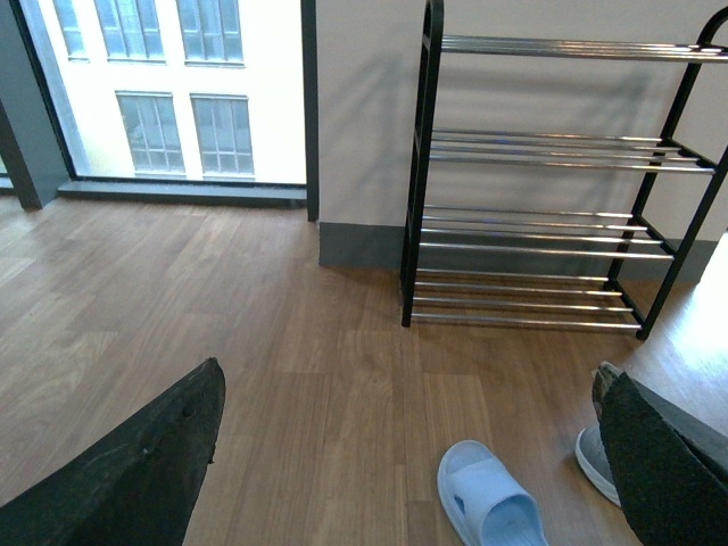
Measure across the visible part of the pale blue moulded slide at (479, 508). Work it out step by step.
Real size ≈ 9.6 cm
Endpoints: (453, 525), (518, 484)
Size in the image = √((518 - 453)² + (525 - 484)²) = 77 px
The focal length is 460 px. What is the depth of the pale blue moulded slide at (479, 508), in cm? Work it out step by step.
Depth = focal length × real size / size in the image = 460 × 9.6 / 77 = 57.4 cm
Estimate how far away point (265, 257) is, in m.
1.135
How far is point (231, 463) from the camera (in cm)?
64.5
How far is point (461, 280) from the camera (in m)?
1.067
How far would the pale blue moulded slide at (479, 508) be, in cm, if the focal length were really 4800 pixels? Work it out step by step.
Depth = focal length × real size / size in the image = 4800 × 9.6 / 77 = 598.4 cm
